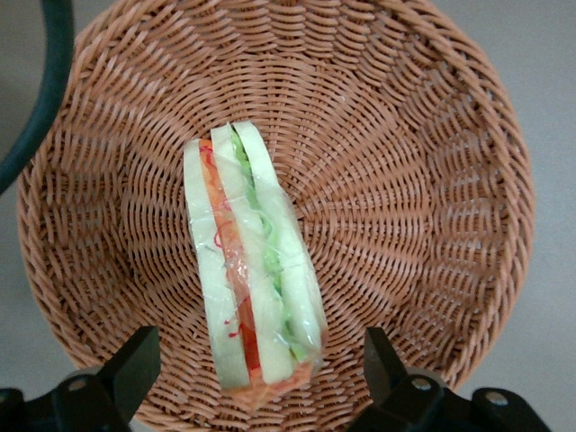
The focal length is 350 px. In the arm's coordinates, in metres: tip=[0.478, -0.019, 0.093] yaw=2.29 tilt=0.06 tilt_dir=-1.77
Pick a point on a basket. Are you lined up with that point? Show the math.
Basket: pixel (423, 162)
Spot straight below the gripper: (264, 332)
Error right in the image ≈ 0.099 m
Error up in the image ≈ 0.081 m
Image right, in the arm's axes = (cos(yaw), sin(yaw)) = (cos(2.29), sin(2.29)) = (-0.659, 0.752)
Image up, in the arm's axes = (-sin(yaw), cos(yaw)) = (-0.752, -0.659)
Move = error right × image right + error up × image up = 0.099 × (-0.659, 0.752) + 0.081 × (-0.752, -0.659) = (-0.126, 0.021) m
Target = tip + move = (0.478, -0.019) + (-0.126, 0.021) = (0.352, 0.002) m
Distance to move = √((-0.126)² + 0.021²) = 0.128 m
Lined up (within 0.02 m)? 0.128 ≥ 0.02, so no
